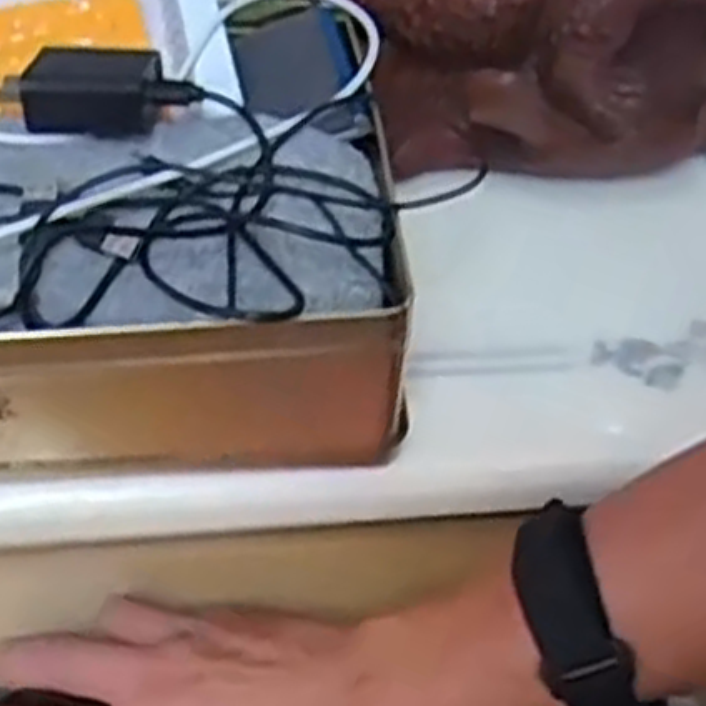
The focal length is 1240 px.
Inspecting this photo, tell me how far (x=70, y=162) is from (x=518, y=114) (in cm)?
22.1

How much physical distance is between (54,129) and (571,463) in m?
0.229

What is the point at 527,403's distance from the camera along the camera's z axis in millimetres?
479

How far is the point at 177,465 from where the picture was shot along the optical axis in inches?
16.94

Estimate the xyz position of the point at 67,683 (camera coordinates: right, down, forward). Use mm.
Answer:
(-110, 127, 475)

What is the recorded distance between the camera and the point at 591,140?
0.571 metres

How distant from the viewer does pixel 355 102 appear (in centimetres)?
49.3

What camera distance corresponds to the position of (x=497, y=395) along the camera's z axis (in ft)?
1.575

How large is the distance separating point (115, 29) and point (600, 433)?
256 mm

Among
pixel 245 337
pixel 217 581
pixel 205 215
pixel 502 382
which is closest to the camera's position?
pixel 245 337

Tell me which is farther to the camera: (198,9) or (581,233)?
(581,233)

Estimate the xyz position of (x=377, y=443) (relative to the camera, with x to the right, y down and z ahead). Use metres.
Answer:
(0.008, 0.032, 0.435)

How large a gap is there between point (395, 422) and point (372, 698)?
3.73 inches

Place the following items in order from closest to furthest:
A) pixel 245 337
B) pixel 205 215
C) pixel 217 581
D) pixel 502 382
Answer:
pixel 245 337 → pixel 205 215 → pixel 502 382 → pixel 217 581

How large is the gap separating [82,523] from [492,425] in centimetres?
15.4

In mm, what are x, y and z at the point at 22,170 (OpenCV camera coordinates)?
(-123, -68, 454)

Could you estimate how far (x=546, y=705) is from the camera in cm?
40.1

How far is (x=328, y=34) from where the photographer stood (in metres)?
0.545

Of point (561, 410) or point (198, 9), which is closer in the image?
point (561, 410)

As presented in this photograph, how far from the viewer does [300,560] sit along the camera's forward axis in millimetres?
555

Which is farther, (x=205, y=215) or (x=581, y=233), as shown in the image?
(x=581, y=233)

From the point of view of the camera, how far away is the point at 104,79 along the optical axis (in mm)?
461

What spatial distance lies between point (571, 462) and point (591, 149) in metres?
0.177
